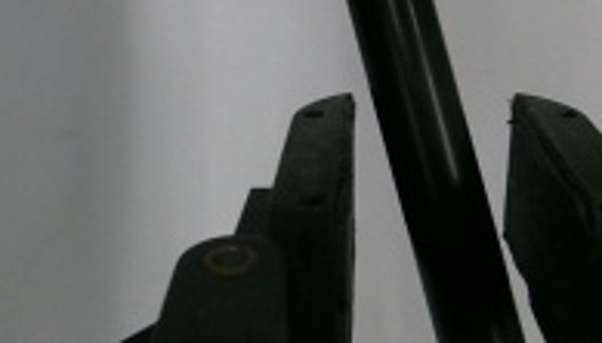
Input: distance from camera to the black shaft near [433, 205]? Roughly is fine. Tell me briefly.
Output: Estimated at 4 inches.
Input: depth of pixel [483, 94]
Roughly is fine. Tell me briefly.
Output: About 9 inches from the camera.
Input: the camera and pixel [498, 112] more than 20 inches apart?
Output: no
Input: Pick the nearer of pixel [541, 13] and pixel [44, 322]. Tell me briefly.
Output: Pixel [44, 322] is closest.
